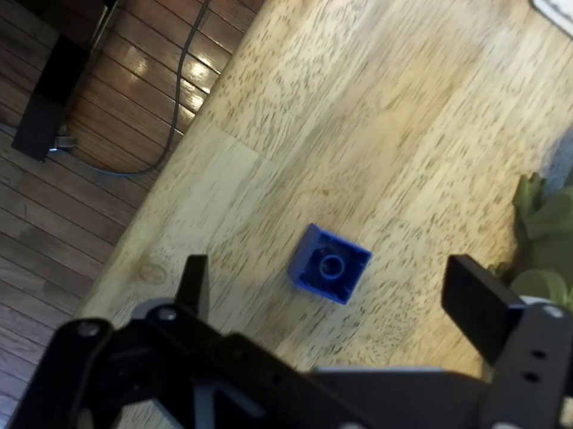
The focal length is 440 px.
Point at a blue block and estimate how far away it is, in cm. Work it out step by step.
Location: (329, 263)
Opposite edges: (296, 250), (358, 280)
Size in the image = √((358 - 296)² + (280 - 250)²) = 69 px
Real size ≈ 3.6 cm
Depth = focal length × real size / size in the image = 440 × 3.6 / 69 = 23.0 cm
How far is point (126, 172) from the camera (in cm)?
114.9
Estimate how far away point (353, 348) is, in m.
0.26
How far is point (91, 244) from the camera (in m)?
1.19
